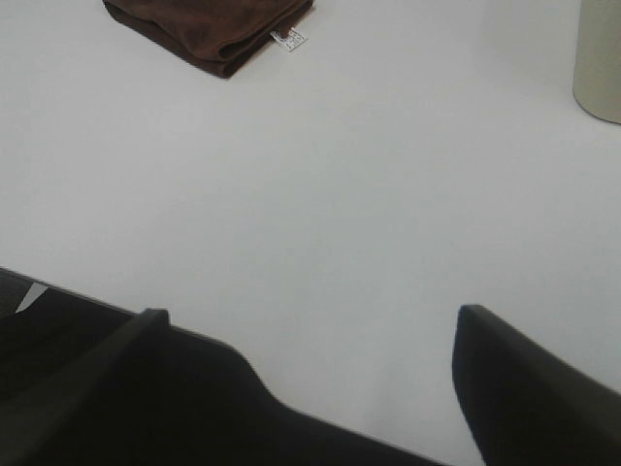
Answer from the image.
**Question:** End effector frame, image vertical: up or down toward the towel at pixel (209, 27)?
**Answer:** It has to go up to point at the towel at pixel (209, 27).

**Question:** I need to know whether the bin at pixel (601, 69) is less than 30cm from the hand's fingertips. (Y/N)
**Answer:** N

**Question:** need to line the fingers up with the towel at pixel (209, 27), which way, left or right?
**Answer:** It's left for the towel at pixel (209, 27).

**Question:** Tell me how far into the scene the towel at pixel (209, 27) sits, measured from the camera.
**Answer:** Somewhere near 48.3cm.

